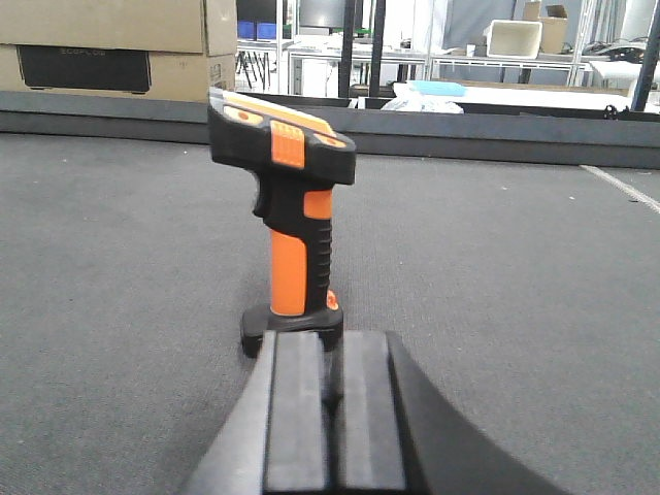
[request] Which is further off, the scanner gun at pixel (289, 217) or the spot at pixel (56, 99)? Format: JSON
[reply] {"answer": "spot at pixel (56, 99)"}
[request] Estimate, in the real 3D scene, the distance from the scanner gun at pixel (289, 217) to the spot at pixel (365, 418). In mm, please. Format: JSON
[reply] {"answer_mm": 265}
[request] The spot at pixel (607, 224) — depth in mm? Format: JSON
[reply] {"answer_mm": 663}
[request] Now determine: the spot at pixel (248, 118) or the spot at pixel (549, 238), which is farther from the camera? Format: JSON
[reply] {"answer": "spot at pixel (549, 238)"}
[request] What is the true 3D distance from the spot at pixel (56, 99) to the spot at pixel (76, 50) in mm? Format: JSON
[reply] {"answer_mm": 101}
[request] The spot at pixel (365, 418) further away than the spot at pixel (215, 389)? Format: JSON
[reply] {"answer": false}
